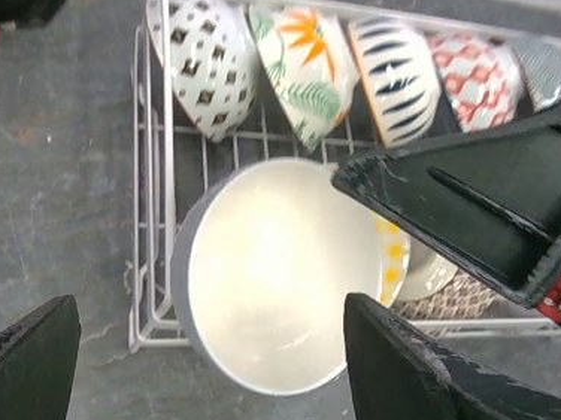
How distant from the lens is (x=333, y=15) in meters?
0.441

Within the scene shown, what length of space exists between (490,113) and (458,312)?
170 mm

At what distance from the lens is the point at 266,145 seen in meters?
0.523

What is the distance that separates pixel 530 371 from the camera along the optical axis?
537 mm

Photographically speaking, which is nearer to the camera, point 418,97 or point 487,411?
point 487,411

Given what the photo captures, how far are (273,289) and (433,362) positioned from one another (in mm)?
215

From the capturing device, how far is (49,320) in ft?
0.387

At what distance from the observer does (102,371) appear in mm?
401

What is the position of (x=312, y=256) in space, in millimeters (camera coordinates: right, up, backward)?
(17, -26, -320)

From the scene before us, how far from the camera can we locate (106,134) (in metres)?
0.480

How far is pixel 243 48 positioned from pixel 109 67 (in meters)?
0.167

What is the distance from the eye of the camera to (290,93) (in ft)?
1.342

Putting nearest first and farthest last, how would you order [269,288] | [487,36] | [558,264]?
[558,264], [269,288], [487,36]

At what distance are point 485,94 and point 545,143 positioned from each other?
0.285 metres

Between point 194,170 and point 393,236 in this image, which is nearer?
point 393,236

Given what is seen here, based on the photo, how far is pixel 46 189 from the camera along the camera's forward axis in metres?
0.441

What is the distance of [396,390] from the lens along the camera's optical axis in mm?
107

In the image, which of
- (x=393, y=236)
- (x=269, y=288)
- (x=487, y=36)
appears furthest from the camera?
(x=487, y=36)

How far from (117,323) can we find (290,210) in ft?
0.613

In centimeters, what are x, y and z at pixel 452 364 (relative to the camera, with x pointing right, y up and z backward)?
(2.9, -2.6, -10.0)

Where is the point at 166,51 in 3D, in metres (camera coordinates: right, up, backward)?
(-0.072, 0.099, -0.362)

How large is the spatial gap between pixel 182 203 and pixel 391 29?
21.1 centimetres

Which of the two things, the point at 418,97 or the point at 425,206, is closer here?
the point at 425,206
